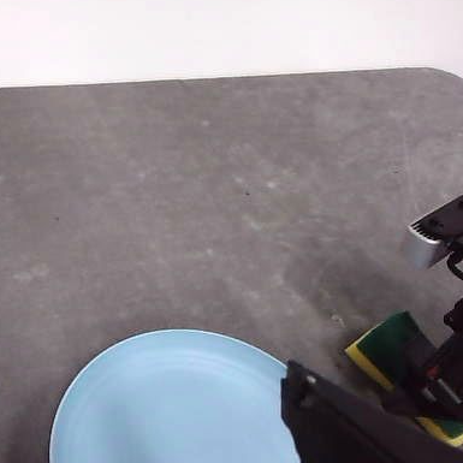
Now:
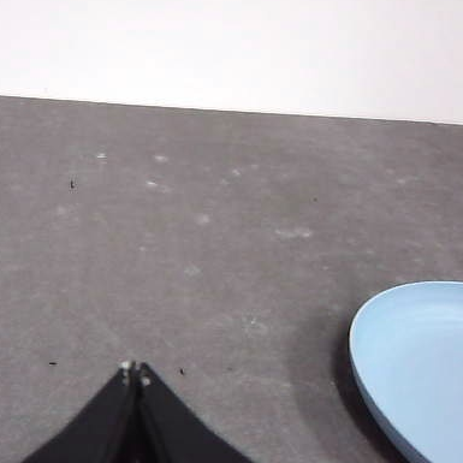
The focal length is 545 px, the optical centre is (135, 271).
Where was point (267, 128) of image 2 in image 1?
[18, 112]
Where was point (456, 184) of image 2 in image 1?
[189, 170]
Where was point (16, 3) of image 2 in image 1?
out of view
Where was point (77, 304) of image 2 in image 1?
out of view
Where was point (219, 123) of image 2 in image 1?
out of view
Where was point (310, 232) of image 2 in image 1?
[47, 269]
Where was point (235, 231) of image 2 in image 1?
out of view
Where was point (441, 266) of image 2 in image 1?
[160, 288]
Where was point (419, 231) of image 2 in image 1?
[147, 245]
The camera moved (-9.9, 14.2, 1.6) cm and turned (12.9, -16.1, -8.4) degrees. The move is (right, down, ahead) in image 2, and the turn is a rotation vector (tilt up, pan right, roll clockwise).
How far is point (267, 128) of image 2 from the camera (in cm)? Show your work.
Same point in image 1: (18, 112)
Lens distortion: small
Without the rotation = (18, 112) rotated by (-12.9, 16.1, 8.4) degrees = (189, 237)
Parallax in y = 237 − 128 = 109 px
Pixels from centre = 237 − 271 = -34 px
Depth = (focal length × move down − pixels from centre × move ahead) ÷ parallax = (545 × 14.2 − (-34) × 1.6) ÷ 109 = (7739 − (-54.4)) ÷ 109 = 7793.4 ÷ 109 = 71.5 cm
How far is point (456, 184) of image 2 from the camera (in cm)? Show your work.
Same point in image 1: (189, 170)
Lens distortion: small
Without the rotation = (189, 170) rotated by (-12.9, 16.1, 8.4) degrees = (357, 313)
Parallax in y = 313 − 184 = 129 px
Pixels from centre = 313 − 271 = 42 px
Depth = (focal length × move down − pixels from centre × move ahead) ÷ parallax = (545 × 14.2 − 42 × 1.6) ÷ 129 = (7739 − 67.2) ÷ 129 = 7671.8 ÷ 129 = 59.5 cm
